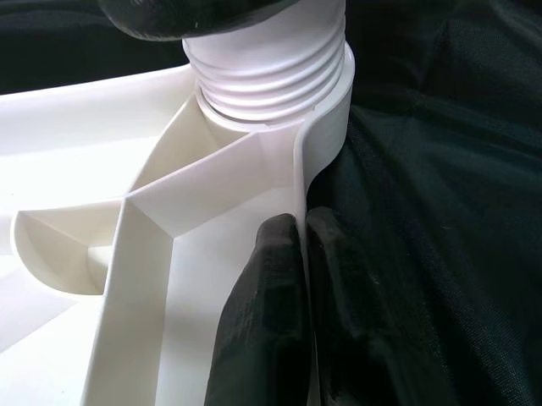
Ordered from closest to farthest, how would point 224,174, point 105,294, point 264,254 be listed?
point 264,254 < point 105,294 < point 224,174

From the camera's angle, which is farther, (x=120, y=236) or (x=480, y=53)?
(x=480, y=53)

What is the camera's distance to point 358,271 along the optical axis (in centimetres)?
6.4

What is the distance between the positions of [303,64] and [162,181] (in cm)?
6.3

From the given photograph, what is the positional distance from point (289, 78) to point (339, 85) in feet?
0.087

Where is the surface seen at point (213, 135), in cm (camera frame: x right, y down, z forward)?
(-2.6, -2.8, 14.5)

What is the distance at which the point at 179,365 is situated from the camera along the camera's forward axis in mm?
116

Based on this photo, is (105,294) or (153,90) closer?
(105,294)

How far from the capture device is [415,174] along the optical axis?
145 mm

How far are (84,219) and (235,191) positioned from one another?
0.063 metres

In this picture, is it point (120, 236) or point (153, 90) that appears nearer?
point (120, 236)

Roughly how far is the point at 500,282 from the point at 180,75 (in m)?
0.146

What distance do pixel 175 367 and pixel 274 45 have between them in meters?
0.107

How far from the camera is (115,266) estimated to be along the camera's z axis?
0.108 meters

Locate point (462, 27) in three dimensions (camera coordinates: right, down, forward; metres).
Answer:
(0.093, -0.087, 0.170)

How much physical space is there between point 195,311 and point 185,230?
36 mm

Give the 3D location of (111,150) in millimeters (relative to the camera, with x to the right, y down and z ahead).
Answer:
(-88, -27, 185)

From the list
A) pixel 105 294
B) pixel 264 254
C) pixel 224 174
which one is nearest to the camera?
pixel 264 254

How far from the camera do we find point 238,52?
97 millimetres

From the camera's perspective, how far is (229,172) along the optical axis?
130 millimetres

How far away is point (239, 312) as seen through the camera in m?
0.062

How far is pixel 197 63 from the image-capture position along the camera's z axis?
105 millimetres

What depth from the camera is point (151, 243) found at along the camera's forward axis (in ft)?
0.435
